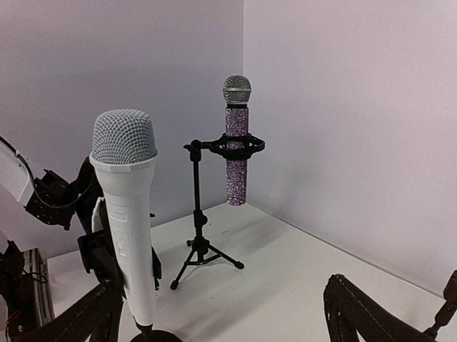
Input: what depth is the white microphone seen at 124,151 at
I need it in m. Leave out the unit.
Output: 0.15
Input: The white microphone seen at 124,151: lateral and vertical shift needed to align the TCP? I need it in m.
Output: 0.06 left and 0.03 up
